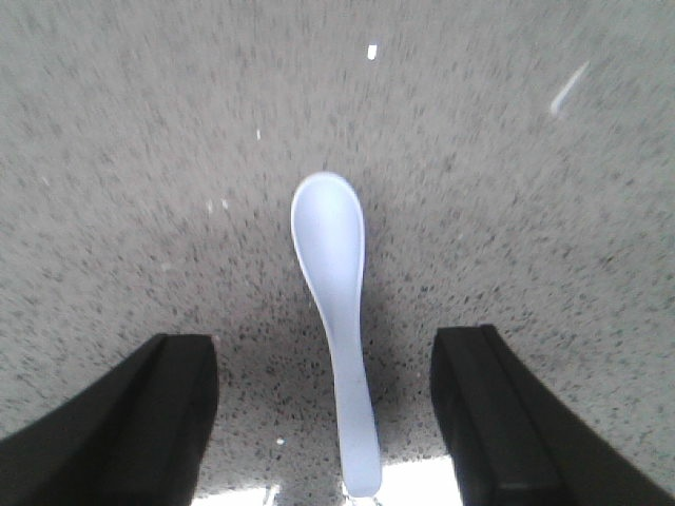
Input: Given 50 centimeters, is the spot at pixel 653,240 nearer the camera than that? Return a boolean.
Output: true
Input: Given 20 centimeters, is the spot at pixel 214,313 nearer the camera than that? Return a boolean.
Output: false
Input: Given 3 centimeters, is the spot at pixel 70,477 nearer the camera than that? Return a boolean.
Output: false
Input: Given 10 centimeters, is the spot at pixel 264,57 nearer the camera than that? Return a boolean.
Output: false
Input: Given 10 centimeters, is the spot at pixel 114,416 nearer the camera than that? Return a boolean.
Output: true
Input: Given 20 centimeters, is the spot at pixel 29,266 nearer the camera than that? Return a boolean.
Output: false
